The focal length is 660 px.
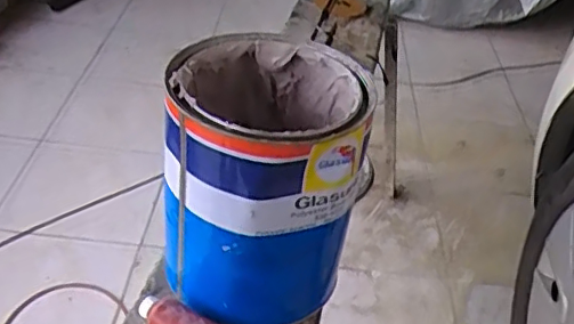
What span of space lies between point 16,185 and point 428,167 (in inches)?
37.93

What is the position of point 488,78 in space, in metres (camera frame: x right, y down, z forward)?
(0.634, -0.263, 2.058)

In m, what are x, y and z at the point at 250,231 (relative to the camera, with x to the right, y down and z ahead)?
(-0.027, 0.052, 0.492)

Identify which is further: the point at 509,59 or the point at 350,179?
the point at 509,59

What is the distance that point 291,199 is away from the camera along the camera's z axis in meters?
0.484

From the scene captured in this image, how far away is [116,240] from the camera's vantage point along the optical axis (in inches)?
52.63

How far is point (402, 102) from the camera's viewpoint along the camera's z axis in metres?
1.871

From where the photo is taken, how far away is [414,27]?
91.90 inches

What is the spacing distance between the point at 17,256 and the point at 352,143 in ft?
3.297

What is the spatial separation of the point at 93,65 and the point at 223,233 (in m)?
1.622

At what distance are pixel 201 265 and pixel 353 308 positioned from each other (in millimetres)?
728

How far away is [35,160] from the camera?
1.526 m

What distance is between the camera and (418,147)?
67.30 inches

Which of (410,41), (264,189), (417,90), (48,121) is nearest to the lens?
(264,189)

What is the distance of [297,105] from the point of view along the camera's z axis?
0.618 meters

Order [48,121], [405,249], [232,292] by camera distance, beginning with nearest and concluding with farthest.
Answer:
[232,292]
[405,249]
[48,121]

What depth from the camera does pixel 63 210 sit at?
1397 mm

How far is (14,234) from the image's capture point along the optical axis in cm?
134.3

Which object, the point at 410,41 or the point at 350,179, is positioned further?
the point at 410,41

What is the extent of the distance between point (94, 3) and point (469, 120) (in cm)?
151.0

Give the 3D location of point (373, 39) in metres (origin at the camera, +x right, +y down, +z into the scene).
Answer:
(0.146, -0.207, 1.109)

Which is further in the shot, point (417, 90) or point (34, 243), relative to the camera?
point (417, 90)

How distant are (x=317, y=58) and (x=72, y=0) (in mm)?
2214
